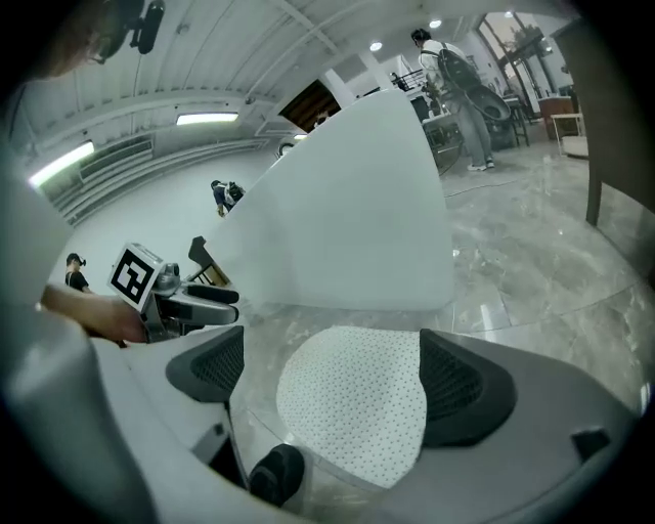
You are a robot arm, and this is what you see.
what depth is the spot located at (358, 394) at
31.7 centimeters
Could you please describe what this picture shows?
A wide-angle view from a gripper shows its dark jaws by a white dotted piece, with a second device bearing a black-and-white marker on the left and people in a bright room behind.
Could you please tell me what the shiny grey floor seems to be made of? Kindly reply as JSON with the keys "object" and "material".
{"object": "floor", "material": "polished stone or marble-look tile"}
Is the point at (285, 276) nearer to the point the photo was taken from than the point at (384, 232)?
no
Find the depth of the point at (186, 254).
229.3 centimeters
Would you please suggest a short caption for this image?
Gripper view in a bright workspace
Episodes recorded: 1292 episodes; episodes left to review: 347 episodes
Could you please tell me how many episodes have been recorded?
1292 episodes have been recorded.
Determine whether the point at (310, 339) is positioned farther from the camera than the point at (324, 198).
yes
